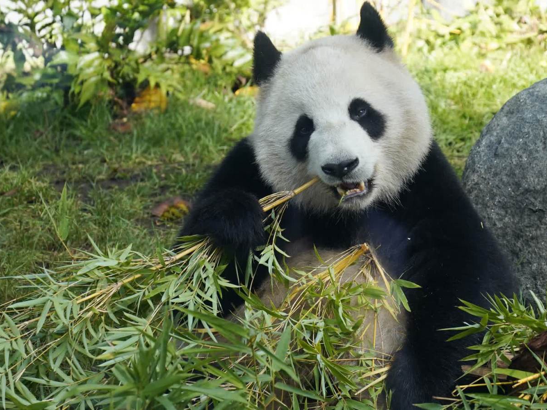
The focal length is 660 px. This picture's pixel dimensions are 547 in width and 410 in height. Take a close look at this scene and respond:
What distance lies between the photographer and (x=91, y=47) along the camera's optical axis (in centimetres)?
677

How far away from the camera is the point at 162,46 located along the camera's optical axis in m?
7.19

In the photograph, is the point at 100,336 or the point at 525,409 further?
the point at 100,336

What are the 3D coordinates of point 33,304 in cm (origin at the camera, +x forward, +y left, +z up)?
(296, 106, -44)

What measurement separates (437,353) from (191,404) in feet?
3.88

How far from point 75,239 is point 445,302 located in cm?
278

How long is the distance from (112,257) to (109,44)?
421cm

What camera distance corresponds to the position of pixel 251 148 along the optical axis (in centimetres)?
376

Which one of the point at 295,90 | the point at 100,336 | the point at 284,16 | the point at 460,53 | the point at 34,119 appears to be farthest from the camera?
the point at 284,16

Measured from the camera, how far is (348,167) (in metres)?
3.02

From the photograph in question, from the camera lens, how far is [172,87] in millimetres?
7169

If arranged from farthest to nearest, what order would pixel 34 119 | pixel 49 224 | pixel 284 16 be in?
1. pixel 284 16
2. pixel 34 119
3. pixel 49 224

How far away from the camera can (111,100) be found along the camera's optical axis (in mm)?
7079

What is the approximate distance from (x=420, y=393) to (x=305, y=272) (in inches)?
30.3

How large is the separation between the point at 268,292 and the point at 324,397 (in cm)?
95

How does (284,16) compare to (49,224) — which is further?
(284,16)

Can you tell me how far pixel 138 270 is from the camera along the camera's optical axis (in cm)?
314

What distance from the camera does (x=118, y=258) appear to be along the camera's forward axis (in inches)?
127

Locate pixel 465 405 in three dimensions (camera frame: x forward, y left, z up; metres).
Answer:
(2.49, -0.73, -0.76)

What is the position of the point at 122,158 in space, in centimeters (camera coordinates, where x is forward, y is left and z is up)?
(620, 140, 43)

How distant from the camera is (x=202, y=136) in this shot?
6.44m

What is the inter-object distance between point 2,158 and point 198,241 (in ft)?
12.0

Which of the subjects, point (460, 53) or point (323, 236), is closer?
point (323, 236)
